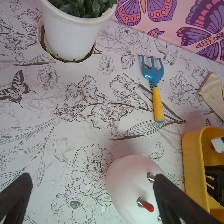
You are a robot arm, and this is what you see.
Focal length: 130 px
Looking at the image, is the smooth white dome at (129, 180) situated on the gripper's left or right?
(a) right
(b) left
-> a
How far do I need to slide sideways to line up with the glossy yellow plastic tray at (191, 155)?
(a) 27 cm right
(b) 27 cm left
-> a
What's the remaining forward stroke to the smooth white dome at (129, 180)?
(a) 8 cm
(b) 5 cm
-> a
